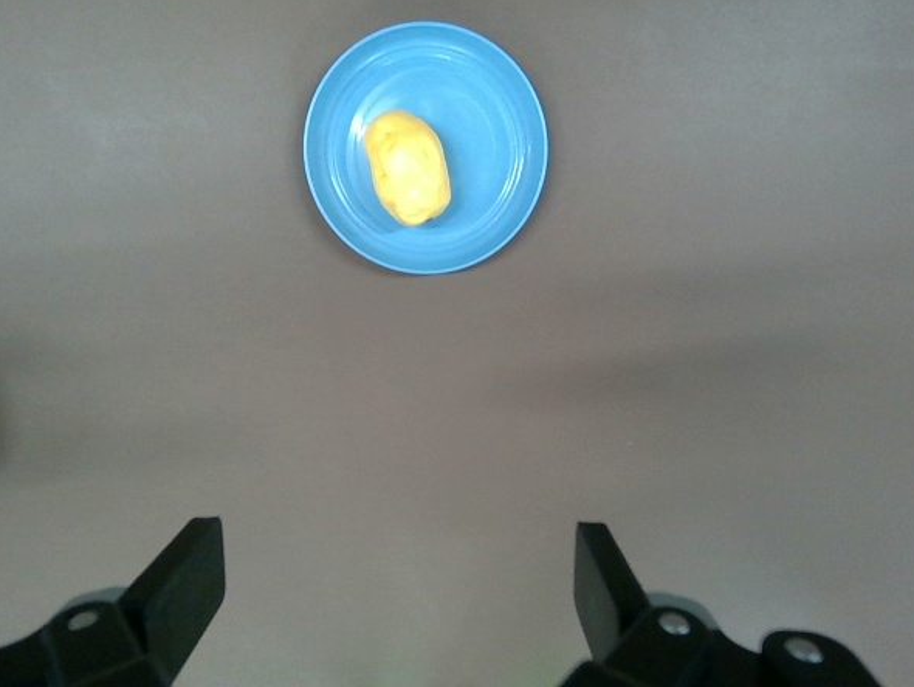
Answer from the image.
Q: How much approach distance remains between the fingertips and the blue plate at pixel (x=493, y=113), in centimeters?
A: 35.8 cm
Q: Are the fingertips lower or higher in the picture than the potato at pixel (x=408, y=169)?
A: lower
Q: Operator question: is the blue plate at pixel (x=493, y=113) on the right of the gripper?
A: yes
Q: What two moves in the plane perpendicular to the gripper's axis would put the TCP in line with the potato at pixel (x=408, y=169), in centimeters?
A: left 1.4 cm; up 13.8 cm
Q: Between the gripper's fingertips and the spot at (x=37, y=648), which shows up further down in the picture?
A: the spot at (x=37, y=648)
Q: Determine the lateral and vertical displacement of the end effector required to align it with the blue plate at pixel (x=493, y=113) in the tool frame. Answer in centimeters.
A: right 5.5 cm; up 18.9 cm
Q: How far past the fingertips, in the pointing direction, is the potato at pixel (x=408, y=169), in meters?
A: 0.316 m
